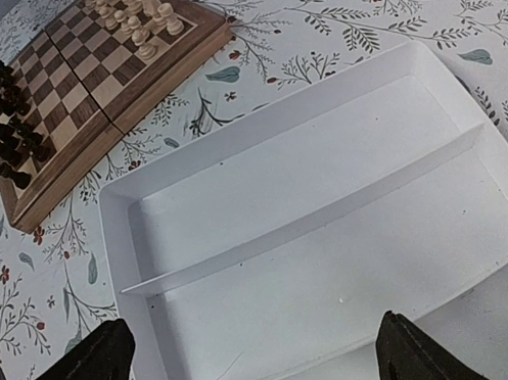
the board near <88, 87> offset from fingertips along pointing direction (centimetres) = 26
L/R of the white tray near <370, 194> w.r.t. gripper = right
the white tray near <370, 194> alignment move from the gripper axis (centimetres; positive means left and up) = [-8, -2]
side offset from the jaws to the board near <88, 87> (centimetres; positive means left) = +16
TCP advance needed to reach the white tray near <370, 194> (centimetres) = 12
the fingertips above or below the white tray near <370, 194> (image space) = below
